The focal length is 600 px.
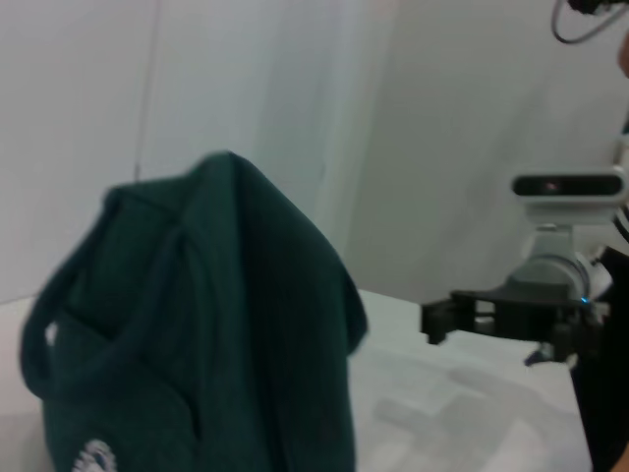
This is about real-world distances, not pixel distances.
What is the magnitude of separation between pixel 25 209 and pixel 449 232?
1230 mm

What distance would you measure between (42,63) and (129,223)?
35.0 centimetres

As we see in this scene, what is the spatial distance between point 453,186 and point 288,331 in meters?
1.386

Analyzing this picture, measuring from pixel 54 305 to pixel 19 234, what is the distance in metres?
0.330

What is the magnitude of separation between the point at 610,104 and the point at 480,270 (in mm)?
527

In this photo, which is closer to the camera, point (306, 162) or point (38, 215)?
point (38, 215)

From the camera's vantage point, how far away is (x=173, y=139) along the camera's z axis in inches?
31.68

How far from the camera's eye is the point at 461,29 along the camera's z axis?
156.8cm

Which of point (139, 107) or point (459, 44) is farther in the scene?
point (459, 44)

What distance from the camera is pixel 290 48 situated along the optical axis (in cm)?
104.7

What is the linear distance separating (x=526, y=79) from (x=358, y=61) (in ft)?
1.543

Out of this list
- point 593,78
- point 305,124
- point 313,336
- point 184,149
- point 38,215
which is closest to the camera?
point 313,336

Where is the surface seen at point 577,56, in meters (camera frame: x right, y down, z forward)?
(0.673, -0.458, 1.515)

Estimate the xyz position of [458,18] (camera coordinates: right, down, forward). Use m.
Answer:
(0.388, -0.573, 1.565)

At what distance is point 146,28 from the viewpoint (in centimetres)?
69.8

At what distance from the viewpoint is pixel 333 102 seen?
4.310 feet

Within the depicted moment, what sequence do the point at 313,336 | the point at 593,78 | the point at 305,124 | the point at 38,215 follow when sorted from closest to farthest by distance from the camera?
the point at 313,336, the point at 38,215, the point at 305,124, the point at 593,78

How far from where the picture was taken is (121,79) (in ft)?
2.236

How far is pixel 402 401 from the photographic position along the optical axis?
1.866ft

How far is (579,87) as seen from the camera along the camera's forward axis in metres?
1.525

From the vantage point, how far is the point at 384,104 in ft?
5.354

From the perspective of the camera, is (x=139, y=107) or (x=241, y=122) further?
(x=241, y=122)

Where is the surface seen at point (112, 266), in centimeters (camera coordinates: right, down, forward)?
(-10.1, 1.4, 31.1)
